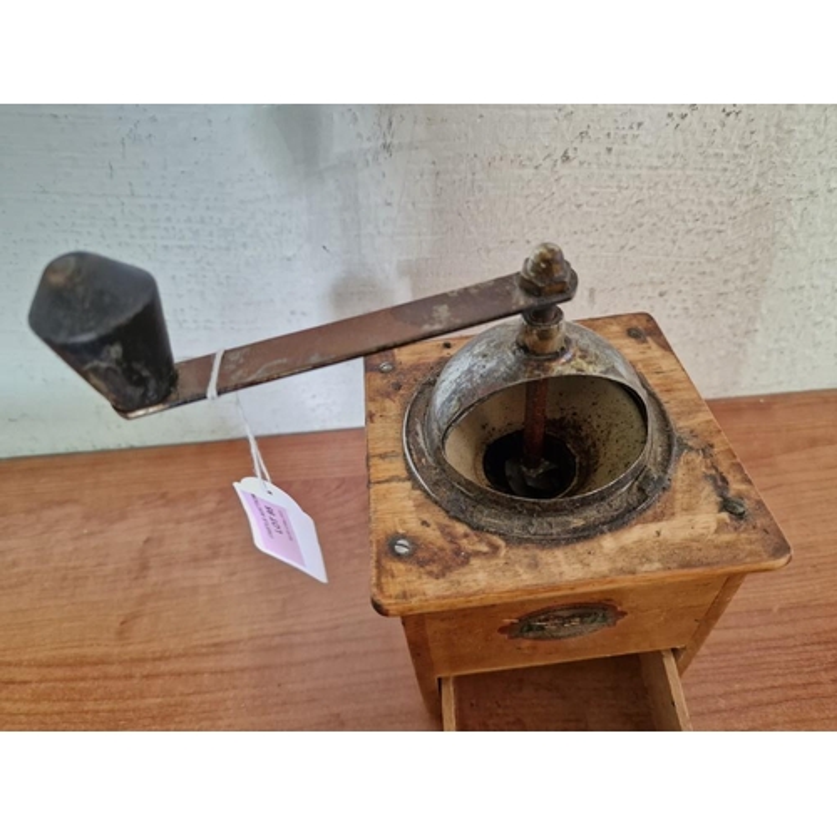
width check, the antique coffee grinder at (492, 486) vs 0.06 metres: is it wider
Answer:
yes
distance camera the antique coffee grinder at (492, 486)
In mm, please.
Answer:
approx. 385 millimetres
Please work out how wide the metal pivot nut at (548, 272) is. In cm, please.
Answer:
approx. 1.5 centimetres
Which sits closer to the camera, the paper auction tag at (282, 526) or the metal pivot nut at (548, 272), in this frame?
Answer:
the metal pivot nut
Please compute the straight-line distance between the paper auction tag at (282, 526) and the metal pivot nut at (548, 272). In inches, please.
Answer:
approx. 5.2 inches
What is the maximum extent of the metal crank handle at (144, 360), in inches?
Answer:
approx. 5.5 inches
